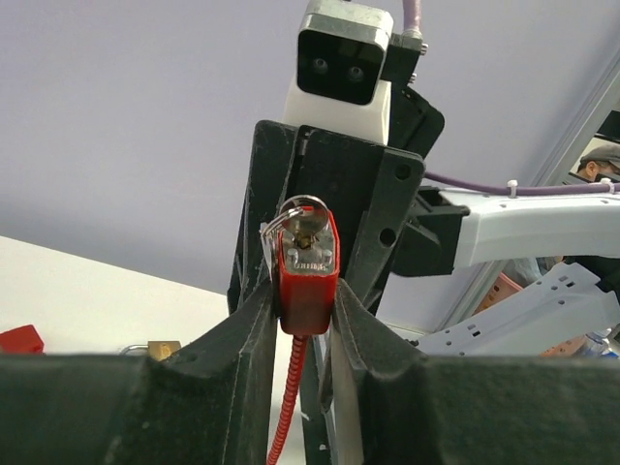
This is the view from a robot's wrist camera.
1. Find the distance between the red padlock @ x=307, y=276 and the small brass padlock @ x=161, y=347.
Measured in 3D, the distance from the red padlock @ x=307, y=276 to the small brass padlock @ x=161, y=347 is 42.5 cm.
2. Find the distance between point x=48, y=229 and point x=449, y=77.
Measured in 3D, the distance from point x=48, y=229 to point x=449, y=77 is 69.1 cm.
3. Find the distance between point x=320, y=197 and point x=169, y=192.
Measured in 3D, the distance from point x=320, y=197 to point x=169, y=192 is 50.2 cm.
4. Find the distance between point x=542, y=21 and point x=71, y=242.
Measured in 3D, the distance from point x=542, y=21 to point x=71, y=242 is 82.2 cm.
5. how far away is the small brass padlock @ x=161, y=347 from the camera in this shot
Measured from the camera, the small brass padlock @ x=161, y=347 is 46.9 cm away.
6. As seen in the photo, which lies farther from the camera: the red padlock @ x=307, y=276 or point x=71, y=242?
Out of the red padlock @ x=307, y=276 and point x=71, y=242, the one further from the camera is point x=71, y=242.
